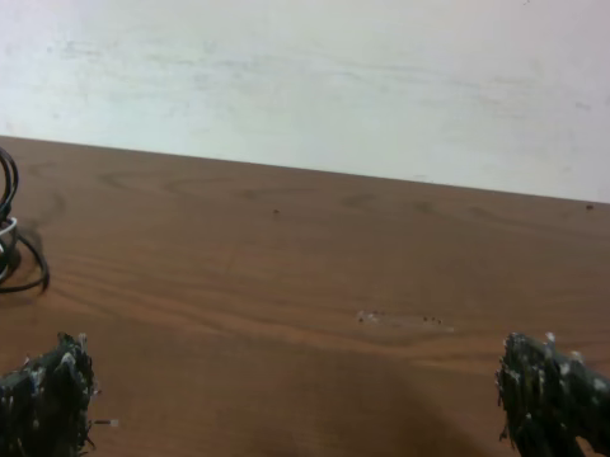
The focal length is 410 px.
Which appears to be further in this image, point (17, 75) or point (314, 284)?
point (17, 75)

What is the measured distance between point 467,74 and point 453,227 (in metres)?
0.197

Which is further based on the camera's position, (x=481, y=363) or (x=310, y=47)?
(x=310, y=47)

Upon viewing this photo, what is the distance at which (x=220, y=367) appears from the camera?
296 millimetres

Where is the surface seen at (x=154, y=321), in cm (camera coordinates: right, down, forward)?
(-12.2, 7.5, 32.8)

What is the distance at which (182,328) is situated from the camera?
32.5 cm

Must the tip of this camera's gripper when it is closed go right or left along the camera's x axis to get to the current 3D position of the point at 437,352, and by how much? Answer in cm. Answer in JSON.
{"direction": "right", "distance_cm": 10.8}

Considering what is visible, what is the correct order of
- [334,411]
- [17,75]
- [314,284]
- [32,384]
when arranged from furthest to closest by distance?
[17,75]
[314,284]
[334,411]
[32,384]

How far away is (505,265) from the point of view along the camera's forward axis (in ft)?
1.445

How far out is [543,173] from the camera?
581 millimetres

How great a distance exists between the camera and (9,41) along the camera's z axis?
1.833 feet

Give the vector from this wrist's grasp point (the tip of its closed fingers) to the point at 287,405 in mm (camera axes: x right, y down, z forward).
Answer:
(-7, 84, 181)

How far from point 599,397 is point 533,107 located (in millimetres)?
564

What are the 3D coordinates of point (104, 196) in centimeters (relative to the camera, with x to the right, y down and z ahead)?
(-24.6, -4.0, 49.5)

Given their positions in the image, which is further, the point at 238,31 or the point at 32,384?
the point at 238,31

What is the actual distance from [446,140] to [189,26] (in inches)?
14.68

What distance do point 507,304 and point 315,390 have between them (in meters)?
0.210

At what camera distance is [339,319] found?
350 millimetres

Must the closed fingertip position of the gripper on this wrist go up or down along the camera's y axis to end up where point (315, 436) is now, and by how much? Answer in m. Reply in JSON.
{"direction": "down", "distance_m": 0.096}

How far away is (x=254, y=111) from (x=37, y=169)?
1.013ft

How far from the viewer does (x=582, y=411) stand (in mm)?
68

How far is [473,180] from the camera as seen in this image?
595 mm

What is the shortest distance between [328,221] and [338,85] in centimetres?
19.0

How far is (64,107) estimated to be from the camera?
0.599 m

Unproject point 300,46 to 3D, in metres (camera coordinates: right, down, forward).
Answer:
(-0.006, -0.232, 0.523)

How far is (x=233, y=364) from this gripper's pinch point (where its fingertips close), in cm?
22.0

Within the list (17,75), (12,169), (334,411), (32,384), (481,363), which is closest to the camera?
(32,384)
